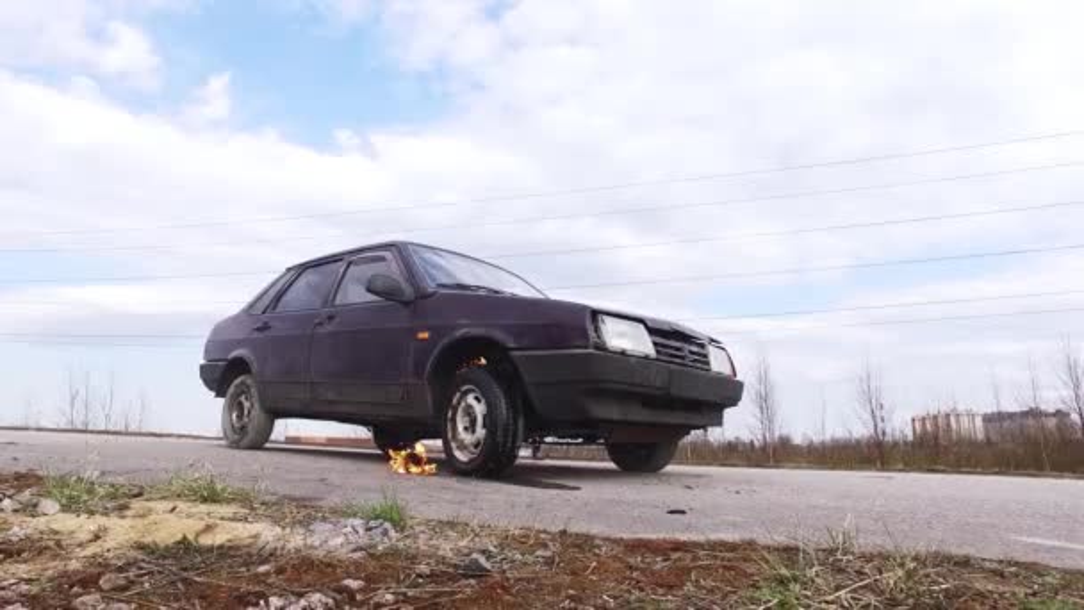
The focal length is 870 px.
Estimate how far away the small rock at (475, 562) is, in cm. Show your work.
Opposite edges: (461, 565), (493, 565)
True size ~ 9.7 cm
Size in pixels = 493 - 461 = 32 px
Depth = focal length * true size / size in pixels = 870 * 9.7 / 32 = 263.7 cm
